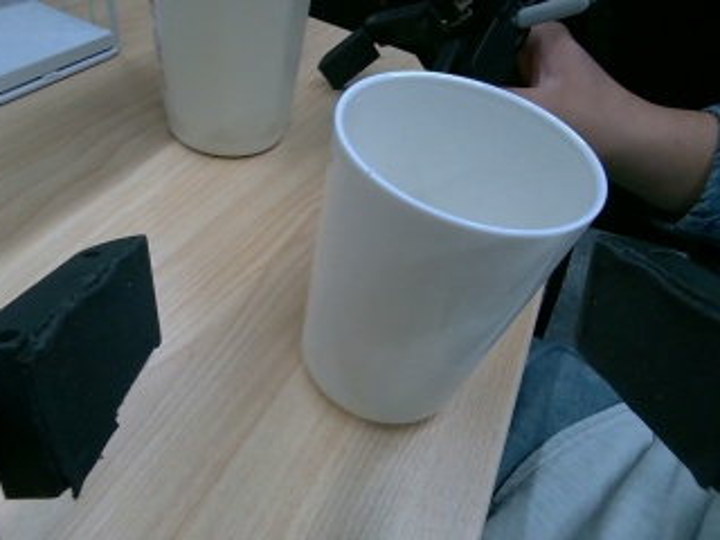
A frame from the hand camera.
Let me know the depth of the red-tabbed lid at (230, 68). 232 mm
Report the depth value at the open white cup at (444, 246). 112 mm
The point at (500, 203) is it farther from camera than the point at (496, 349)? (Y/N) N
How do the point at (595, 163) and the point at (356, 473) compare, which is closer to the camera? the point at (595, 163)
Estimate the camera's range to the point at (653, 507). 229 mm
